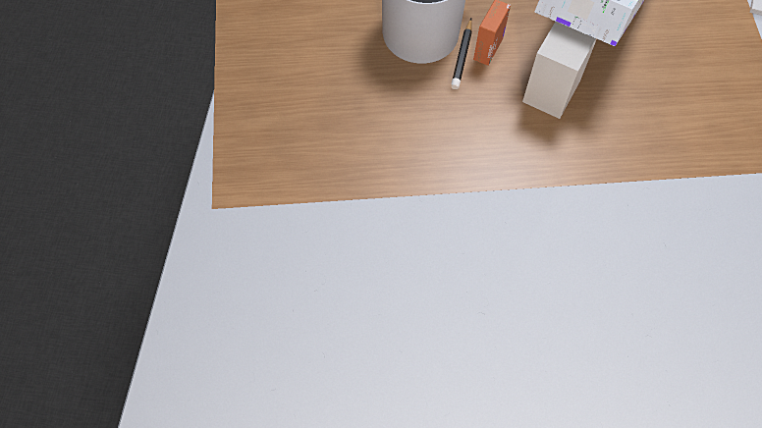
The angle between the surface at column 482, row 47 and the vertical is 0°.
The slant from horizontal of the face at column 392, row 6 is 90°.
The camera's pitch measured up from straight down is 26°.
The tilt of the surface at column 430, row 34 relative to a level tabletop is 89°.
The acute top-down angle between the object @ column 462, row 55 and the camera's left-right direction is 77°.
